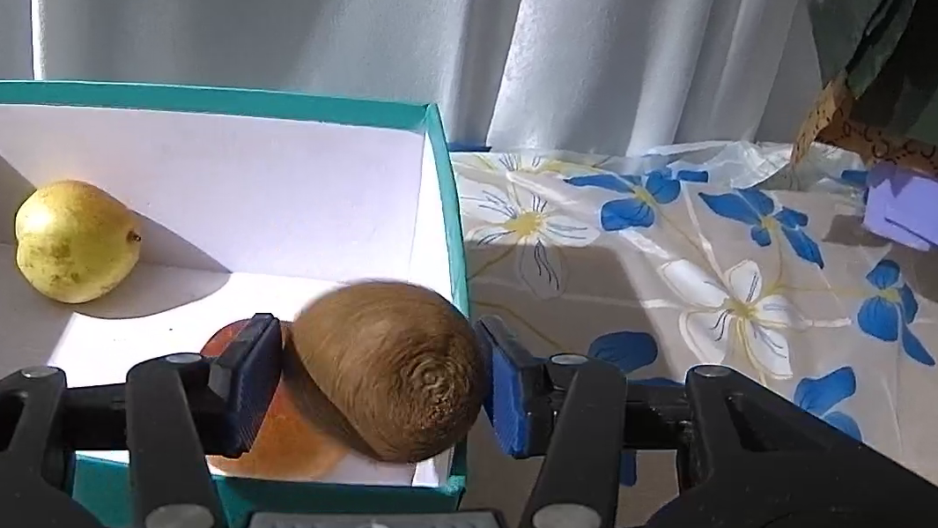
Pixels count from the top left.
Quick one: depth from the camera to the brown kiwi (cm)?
11

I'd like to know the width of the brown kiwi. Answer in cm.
4

